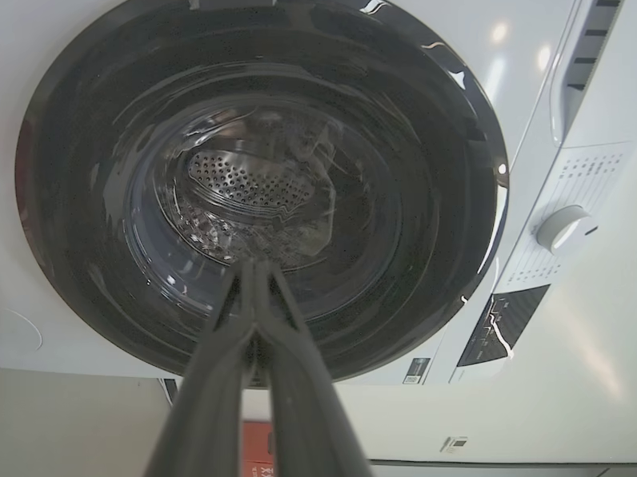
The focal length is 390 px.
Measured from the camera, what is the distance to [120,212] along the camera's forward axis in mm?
409

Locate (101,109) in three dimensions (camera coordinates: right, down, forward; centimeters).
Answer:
(-19.5, -11.7, 32.7)

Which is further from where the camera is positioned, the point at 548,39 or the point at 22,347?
the point at 22,347

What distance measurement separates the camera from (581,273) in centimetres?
66.2

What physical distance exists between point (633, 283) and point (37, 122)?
2.832 feet

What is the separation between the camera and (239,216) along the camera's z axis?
1.549ft

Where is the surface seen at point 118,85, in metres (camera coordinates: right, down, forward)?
(-0.173, -0.134, 0.316)

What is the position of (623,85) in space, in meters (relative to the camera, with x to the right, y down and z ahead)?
(0.276, -0.140, 0.390)

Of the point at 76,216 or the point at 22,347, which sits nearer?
the point at 76,216

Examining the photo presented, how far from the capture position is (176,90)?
0.335 m

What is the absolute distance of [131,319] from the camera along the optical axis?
48.1 cm

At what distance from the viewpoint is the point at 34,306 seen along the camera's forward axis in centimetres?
50.0

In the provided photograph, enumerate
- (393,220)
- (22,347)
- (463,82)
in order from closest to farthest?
(463,82)
(393,220)
(22,347)

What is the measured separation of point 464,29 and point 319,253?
0.280 meters

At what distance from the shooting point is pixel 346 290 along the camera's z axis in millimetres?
514

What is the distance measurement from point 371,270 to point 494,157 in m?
0.182

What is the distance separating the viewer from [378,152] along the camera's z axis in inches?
15.60

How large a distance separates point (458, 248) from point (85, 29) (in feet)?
1.350

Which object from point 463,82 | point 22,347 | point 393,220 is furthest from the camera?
point 22,347

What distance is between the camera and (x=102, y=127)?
0.339m

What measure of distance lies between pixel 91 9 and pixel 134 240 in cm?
23.9

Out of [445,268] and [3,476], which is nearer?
[445,268]

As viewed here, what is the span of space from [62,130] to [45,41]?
0.078m
